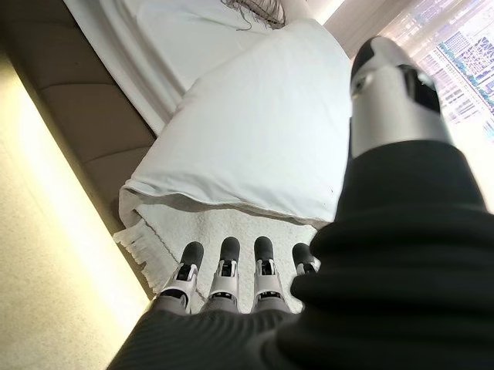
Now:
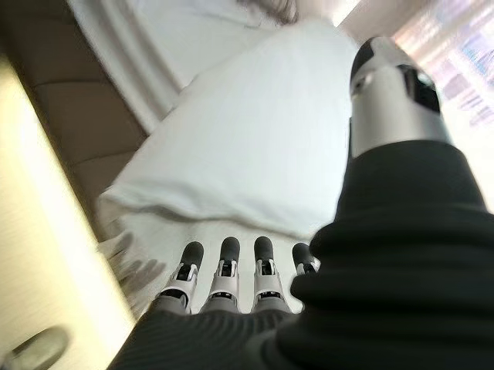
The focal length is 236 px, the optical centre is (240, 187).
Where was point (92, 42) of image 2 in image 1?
[94, 45]
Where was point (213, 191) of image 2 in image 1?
[221, 181]
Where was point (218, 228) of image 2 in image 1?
[226, 215]
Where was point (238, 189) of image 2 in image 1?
[244, 178]
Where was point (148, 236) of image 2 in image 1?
[163, 224]
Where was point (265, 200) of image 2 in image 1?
[268, 188]
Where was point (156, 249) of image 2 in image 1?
[171, 235]
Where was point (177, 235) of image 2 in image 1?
[189, 222]
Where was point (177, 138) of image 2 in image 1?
[186, 134]
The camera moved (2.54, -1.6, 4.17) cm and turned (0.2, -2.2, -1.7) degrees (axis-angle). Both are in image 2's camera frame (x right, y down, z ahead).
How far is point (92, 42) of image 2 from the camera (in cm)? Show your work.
Match in image 1: (94, 45)
Lens distortion: small
Without the rotation = (94, 45) rotated by (-0.2, 2.2, 1.7) degrees = (111, 45)
Parallax in x = 111 - 92 = 19 px
Pixels from centre = 111 - 240 = -129 px
Depth = (focal length * move right - pixels from centre * move ahead) / parallax = (236 * 2.54 - (-129) * 4.17) / 19 = (599.44 - (-537.93)) / 19 = 1137.37 / 19 = 59.9 cm
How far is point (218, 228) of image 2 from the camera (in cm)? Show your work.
Match in image 1: (226, 215)
Lens distortion: small
Without the rotation = (226, 215) rotated by (-0.2, 2.2, 1.7) degrees = (234, 215)
Parallax in x = 234 - 218 = 16 px
Pixels from centre = 234 - 240 = -6 px
Depth = (focal length * move right - pixels from centre * move ahead) / parallax = (236 * 2.54 - (-6) * 4.17) / 16 = (599.44 - (-25.02)) / 16 = 624.46 / 16 = 39.0 cm
